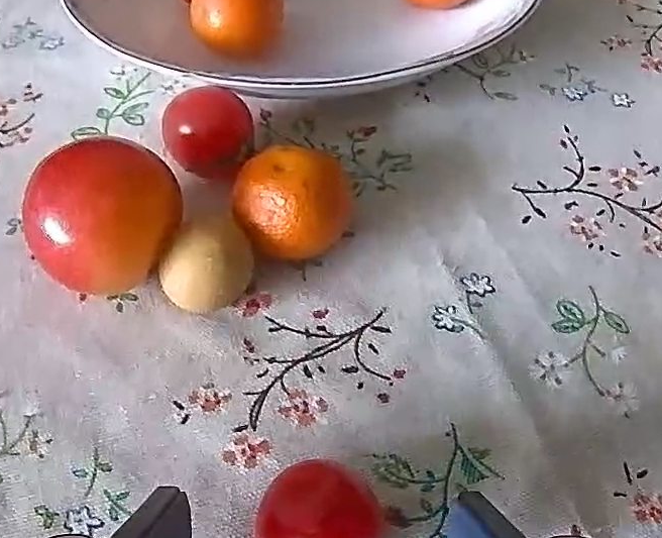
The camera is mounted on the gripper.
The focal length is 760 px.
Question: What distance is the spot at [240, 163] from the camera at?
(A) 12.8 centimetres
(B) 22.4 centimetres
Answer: B

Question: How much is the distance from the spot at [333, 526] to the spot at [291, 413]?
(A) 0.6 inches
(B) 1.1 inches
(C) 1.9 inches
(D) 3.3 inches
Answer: C

